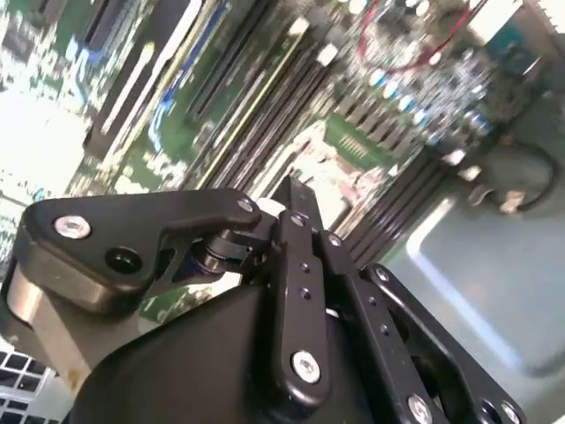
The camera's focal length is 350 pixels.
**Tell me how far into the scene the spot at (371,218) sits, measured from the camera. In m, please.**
The depth is 0.261 m.

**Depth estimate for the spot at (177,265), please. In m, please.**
Around 0.095 m.

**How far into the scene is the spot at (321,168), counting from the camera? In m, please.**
Maybe 0.230 m.

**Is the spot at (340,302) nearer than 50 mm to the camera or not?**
No.

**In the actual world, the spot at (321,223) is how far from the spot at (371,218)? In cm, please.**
Straight line: 13.8 cm.

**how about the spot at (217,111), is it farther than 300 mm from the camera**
No.

